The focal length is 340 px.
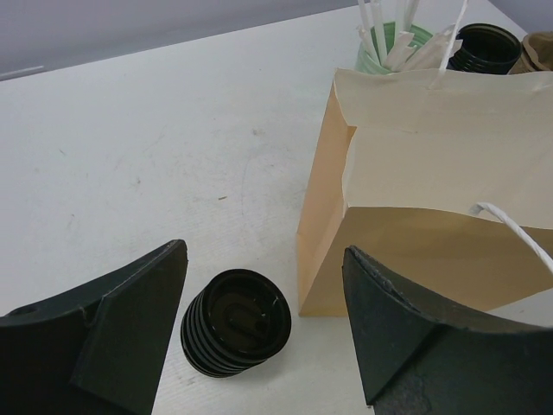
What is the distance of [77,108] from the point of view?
1.803 feet

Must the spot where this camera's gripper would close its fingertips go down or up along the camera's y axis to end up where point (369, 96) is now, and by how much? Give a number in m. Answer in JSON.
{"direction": "up", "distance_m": 0.092}

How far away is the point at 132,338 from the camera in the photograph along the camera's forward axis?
0.096 m

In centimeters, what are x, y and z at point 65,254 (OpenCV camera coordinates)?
(-26.8, 5.5, 43.1)

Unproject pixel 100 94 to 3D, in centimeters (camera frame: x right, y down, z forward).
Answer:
(-29.3, -19.6, 56.6)

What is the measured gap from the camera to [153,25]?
629 millimetres

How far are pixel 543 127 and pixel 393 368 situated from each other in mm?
248

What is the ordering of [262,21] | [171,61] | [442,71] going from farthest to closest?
[262,21] → [171,61] → [442,71]

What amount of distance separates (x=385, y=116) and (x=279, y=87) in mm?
399

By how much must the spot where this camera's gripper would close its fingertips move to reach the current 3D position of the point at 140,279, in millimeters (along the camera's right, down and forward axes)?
(-35, 3, -49)

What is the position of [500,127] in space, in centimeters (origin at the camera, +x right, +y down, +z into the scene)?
(16.2, -6.0, 24.0)

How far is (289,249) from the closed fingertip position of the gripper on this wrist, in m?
0.299

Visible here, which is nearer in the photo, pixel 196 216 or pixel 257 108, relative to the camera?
pixel 196 216

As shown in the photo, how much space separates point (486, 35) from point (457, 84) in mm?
378

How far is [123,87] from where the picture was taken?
57.6 centimetres

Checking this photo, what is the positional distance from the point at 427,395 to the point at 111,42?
0.737 m

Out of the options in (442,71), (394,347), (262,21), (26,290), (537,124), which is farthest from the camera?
(262,21)

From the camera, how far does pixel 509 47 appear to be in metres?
0.484

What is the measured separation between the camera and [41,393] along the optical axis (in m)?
0.063

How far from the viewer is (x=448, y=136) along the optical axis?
0.778 ft

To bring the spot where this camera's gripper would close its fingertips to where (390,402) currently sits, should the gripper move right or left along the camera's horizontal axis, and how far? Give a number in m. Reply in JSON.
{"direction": "right", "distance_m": 0.035}

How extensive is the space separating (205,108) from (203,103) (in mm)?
12

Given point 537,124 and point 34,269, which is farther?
point 34,269

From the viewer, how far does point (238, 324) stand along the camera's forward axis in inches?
12.61

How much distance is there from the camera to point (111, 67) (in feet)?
1.964

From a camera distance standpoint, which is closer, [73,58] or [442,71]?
[442,71]

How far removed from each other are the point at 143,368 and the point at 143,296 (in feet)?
0.073
